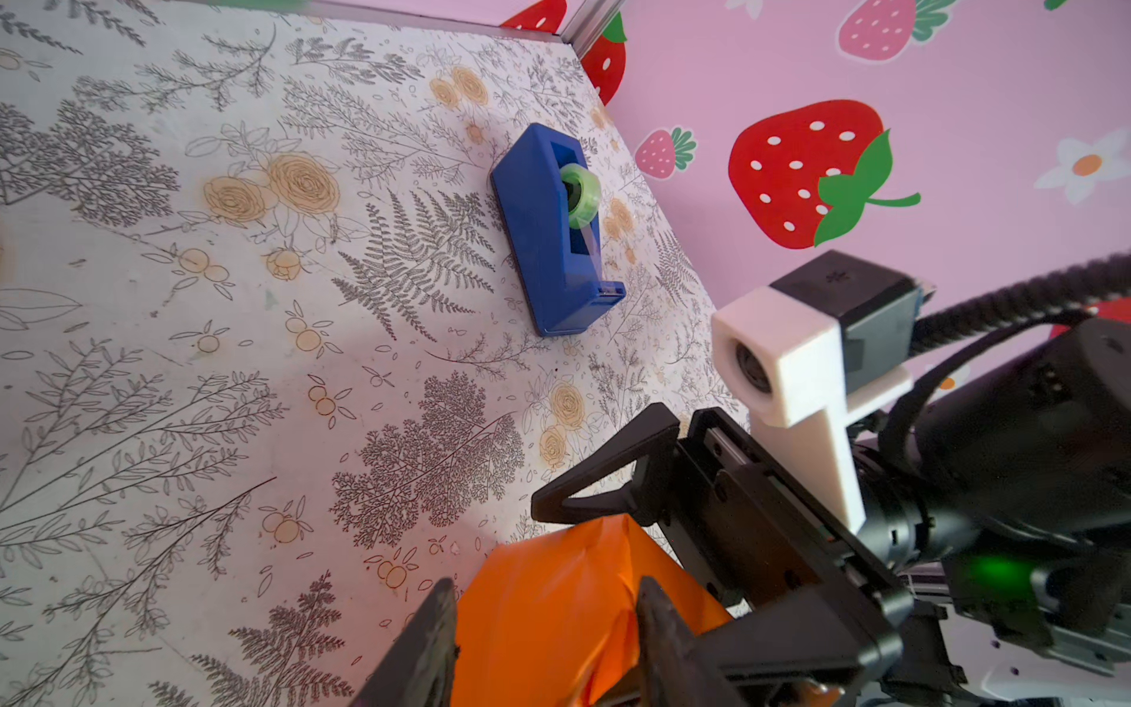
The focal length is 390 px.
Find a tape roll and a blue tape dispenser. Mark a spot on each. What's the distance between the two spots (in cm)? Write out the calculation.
Tape roll: pixel (583, 185), depth ≈ 31.9 cm
Blue tape dispenser: pixel (548, 190), depth ≈ 31.6 cm
Offset across the image ≈ 2.9 cm
Depth offset = 31.9 − 31.6 = 0.3 cm
Distance = √(offset across the image² + depth offset²) = √(2.9² + 0.3²) = 2.9 cm
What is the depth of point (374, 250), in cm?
26.8
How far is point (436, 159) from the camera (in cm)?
32.8
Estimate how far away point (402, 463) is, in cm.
23.9
